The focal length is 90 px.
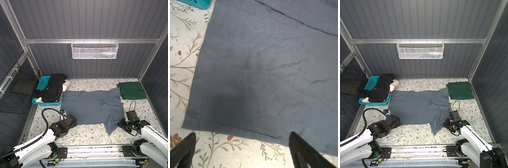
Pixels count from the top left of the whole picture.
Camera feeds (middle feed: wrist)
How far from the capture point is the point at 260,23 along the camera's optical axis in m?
0.209

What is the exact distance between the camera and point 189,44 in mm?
159

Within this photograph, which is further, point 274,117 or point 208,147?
point 274,117

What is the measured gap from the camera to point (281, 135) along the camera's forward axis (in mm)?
173

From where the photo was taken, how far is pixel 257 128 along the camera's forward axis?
0.536ft

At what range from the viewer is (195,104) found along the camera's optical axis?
5.61 inches

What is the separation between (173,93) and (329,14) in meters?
0.401

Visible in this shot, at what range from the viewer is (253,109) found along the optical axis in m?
0.169

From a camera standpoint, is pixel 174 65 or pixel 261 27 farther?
pixel 261 27

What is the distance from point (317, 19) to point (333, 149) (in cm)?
27.3

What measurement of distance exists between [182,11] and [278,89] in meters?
0.235

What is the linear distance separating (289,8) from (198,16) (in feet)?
0.692

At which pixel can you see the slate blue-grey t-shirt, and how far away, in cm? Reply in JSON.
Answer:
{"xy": [275, 73], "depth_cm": 19.5}

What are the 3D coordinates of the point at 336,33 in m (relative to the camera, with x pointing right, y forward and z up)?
(0.205, 0.267, 0.119)

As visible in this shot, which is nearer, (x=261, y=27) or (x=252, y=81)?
(x=252, y=81)

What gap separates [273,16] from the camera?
0.734ft

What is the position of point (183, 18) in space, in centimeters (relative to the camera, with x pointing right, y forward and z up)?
(-13.6, 16.5, 11.8)

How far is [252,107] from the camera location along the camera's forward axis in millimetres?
169
